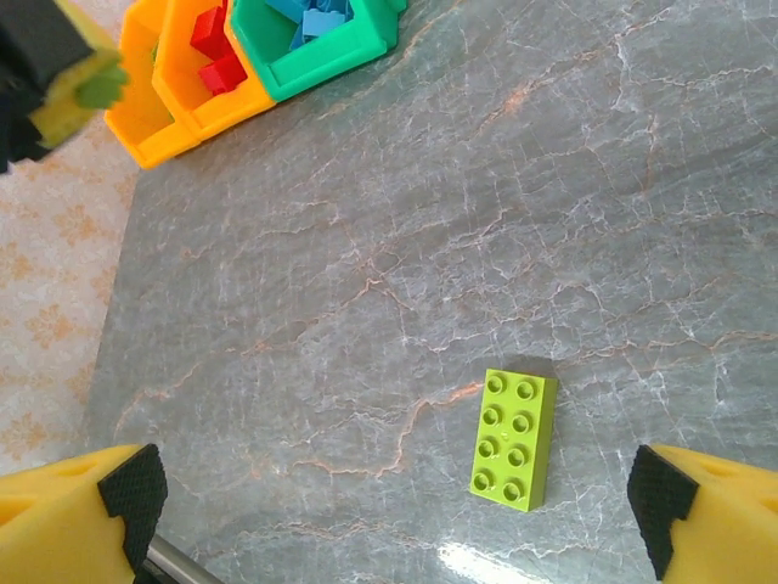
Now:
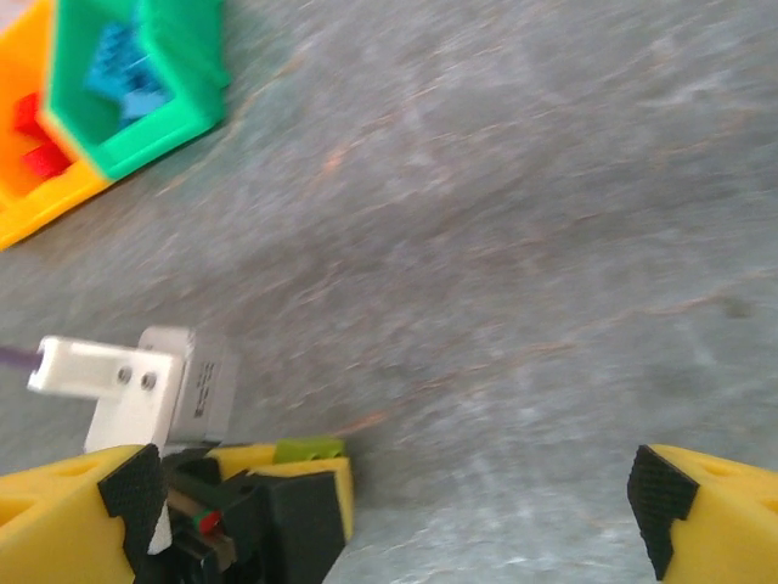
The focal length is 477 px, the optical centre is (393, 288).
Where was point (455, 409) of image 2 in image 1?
[626, 384]
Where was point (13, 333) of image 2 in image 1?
[169, 238]
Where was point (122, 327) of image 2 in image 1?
[269, 246]
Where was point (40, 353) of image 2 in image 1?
moved
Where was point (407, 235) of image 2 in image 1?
[596, 188]
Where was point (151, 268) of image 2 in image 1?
[303, 191]
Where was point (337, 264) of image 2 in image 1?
[506, 211]
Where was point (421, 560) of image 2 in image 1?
[560, 529]
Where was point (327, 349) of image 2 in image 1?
[483, 298]
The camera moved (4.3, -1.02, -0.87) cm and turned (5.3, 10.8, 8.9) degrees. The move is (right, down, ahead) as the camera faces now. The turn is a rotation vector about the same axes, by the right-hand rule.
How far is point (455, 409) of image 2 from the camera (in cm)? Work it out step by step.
Same point in image 1: (626, 384)
Lens distortion: small
Without the rotation = (626, 384) rotated by (-5.3, -10.8, -8.9) degrees = (541, 393)
Parallax in x = 541 − 455 = 86 px
Pixels from centre = 541 − 393 = 148 px
Depth = (focal length × move right − pixels from centre × move ahead) / parallax = (477 × 4.3 − 148 × (-0.87)) / 86 = (2051.1 − (-128.76)) / 86 = 2179.86 / 86 = 25.3 cm
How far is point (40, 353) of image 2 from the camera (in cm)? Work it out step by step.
Same point in image 1: it moved, so can't triangulate
Estimated depth ≈ 17.4 cm
